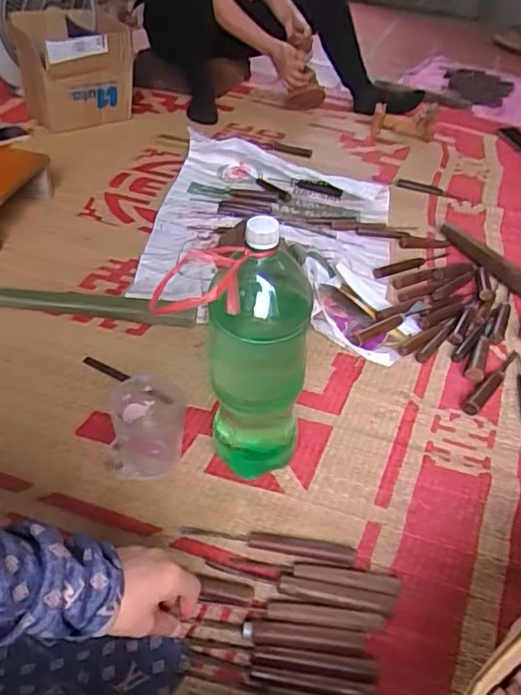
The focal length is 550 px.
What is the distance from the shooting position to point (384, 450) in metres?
0.710

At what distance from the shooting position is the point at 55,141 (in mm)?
1351

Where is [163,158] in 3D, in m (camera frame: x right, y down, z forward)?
(-0.227, -0.442, 1.290)

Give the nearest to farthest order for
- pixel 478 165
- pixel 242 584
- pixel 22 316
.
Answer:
1. pixel 242 584
2. pixel 22 316
3. pixel 478 165

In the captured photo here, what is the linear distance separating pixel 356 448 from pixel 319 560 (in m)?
0.164

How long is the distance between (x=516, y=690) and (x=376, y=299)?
60.7 cm

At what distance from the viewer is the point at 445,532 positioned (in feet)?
2.091

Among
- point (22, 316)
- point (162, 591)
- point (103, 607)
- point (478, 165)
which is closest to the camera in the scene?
point (103, 607)

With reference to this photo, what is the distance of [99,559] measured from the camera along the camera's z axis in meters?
0.427

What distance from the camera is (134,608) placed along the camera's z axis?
435 mm

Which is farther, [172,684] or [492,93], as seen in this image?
[492,93]

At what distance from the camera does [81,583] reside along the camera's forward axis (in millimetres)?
400

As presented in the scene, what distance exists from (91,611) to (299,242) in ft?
2.537

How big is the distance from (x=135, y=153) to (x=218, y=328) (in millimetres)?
933

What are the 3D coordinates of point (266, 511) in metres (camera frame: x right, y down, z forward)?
(0.007, 0.191, 0.644)

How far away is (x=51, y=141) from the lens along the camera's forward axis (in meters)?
1.328

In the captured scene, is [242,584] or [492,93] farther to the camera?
[492,93]

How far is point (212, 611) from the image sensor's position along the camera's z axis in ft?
1.803

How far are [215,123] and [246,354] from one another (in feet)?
3.525

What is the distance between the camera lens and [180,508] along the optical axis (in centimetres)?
63.5

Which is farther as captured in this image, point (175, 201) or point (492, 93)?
point (492, 93)

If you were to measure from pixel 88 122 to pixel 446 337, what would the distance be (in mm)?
1036

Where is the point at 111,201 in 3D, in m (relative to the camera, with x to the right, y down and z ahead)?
(-0.305, -0.300, 1.132)
